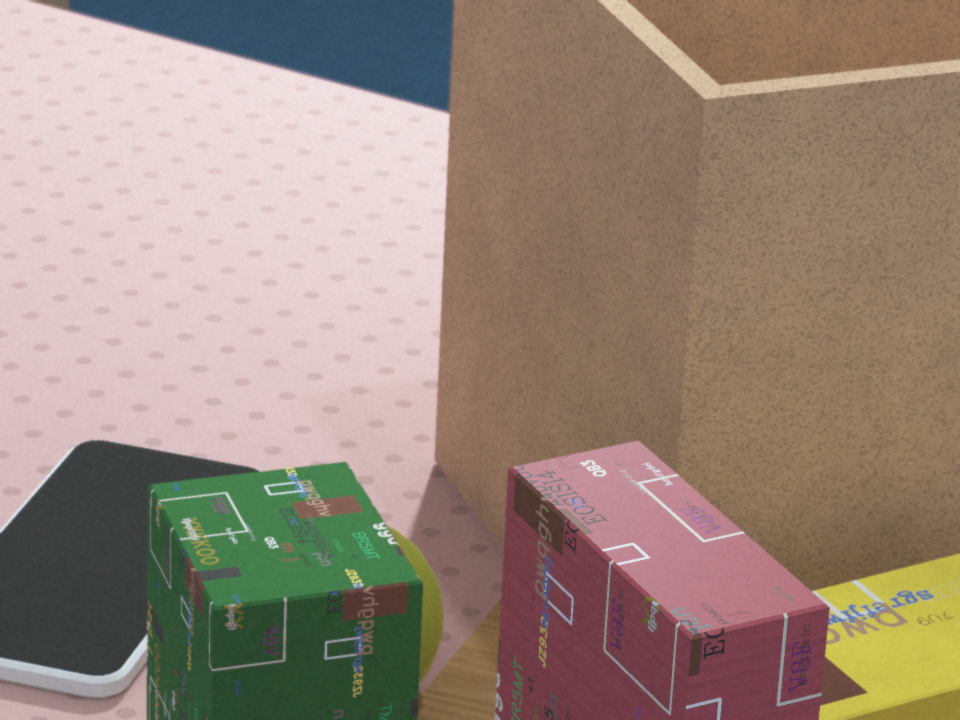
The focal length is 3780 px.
For this image, determine the depth of point (134, 537). Answer in a sentence.
Its depth is about 1.27 m.
Need depth of the phone at (85, 568) from the camera. Answer in a sentence.
It's about 1.25 m away.
Distance of point (675, 564) from camera < 0.4 m? (Y/N)
N
the depth at point (204, 253)? Tell me briefly.
Somewhere near 1.50 m.
Need depth of point (652, 179) from the camera. Tell me briefly.
Roughly 1.13 m from the viewpoint.
Point (465, 226) — depth? Tell me briefly.
Approximately 1.29 m.
What's the depth of point (842, 615) in this frame? Answer in a sentence.
I'd estimate 1.11 m.
what depth is point (614, 215) at
Tell me briefly.
1.16 m from the camera.
